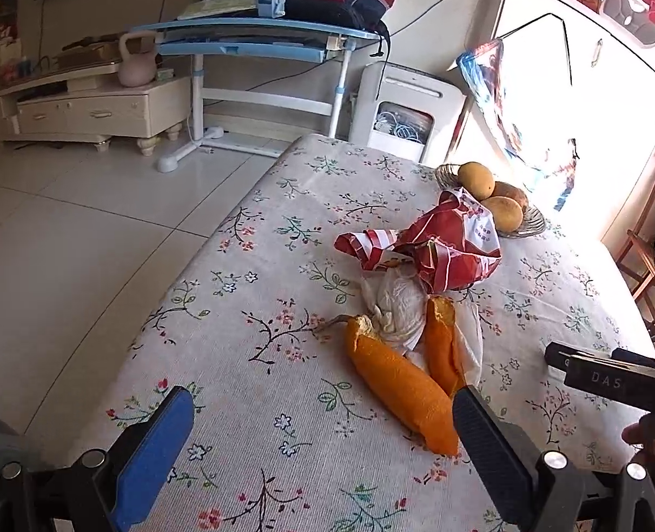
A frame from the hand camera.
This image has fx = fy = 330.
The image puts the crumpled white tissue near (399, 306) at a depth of 19.5 centimetres.
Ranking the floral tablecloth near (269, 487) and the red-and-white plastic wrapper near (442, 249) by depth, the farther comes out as the red-and-white plastic wrapper.
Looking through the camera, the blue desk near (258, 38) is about 80.4 centimetres away.
